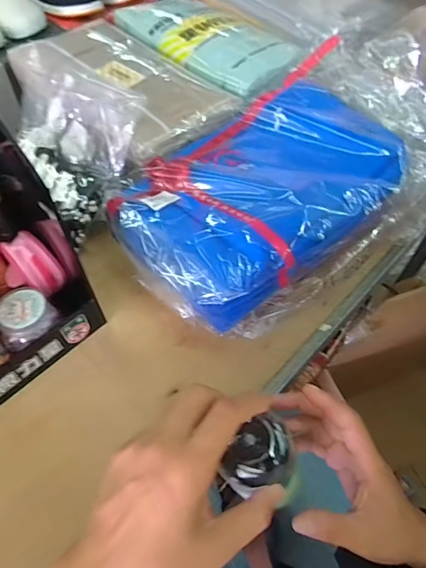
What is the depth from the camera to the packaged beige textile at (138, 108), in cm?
59.3
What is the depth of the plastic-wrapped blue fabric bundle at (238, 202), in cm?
48.5
